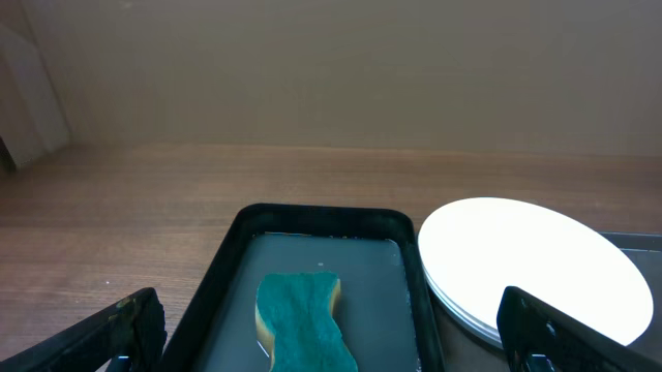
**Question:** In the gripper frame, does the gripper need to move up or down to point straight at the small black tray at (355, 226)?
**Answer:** In the tool frame, the vertical direction toward the small black tray at (355, 226) is down.

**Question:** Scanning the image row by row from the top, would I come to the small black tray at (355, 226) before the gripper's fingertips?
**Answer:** Yes.

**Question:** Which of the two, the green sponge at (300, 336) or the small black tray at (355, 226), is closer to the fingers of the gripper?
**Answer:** For the green sponge at (300, 336) versus the small black tray at (355, 226), the item nearer the tool tip is the green sponge.

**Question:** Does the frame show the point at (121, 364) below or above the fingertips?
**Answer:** In the frame, the point at (121, 364) is below the fingertips.

